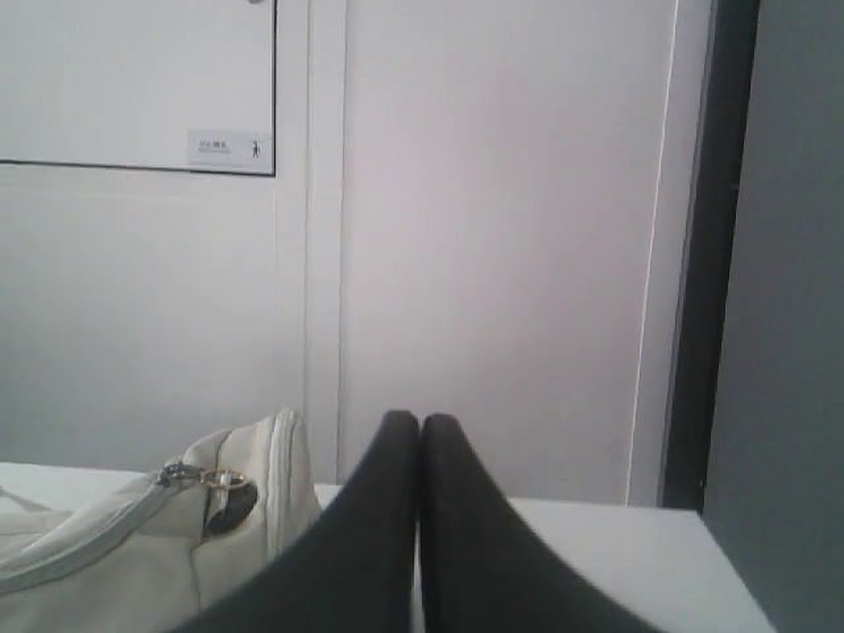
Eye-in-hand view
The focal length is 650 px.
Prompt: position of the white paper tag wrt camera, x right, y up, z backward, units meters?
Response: (-0.335, 0.232, -1.115)

